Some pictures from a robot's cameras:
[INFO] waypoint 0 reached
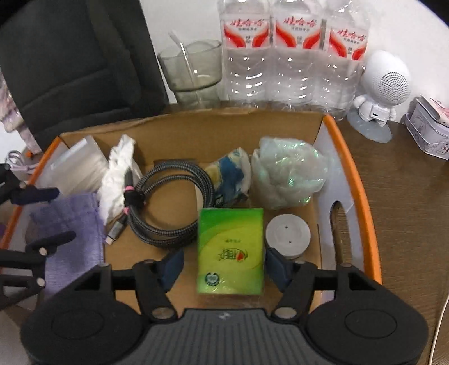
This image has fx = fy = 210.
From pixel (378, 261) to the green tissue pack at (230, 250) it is 10 cm.
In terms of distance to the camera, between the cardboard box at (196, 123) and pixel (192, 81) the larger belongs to pixel (192, 81).
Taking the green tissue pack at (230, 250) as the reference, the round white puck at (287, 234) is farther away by 2 cm.
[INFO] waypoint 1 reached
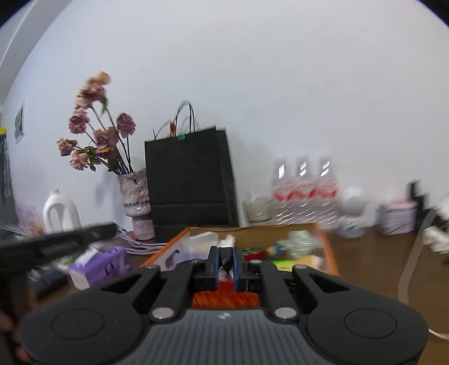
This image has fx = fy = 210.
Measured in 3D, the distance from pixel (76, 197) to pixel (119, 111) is 57 cm.
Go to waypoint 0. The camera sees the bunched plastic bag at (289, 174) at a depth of 16 cm.
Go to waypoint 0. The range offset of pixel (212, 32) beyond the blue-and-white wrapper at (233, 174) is 4 cm.
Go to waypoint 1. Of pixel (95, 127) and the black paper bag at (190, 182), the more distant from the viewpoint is pixel (95, 127).
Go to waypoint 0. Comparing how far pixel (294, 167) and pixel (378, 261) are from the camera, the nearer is pixel (378, 261).
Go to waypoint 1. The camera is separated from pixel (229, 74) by 56 cm.
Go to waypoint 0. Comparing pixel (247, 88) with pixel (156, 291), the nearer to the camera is pixel (156, 291).
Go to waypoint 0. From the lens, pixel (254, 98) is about 28 cm away.
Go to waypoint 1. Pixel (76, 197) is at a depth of 95 cm.
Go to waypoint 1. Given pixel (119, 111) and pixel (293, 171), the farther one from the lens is pixel (119, 111).
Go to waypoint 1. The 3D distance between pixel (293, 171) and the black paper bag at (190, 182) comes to 29 cm.
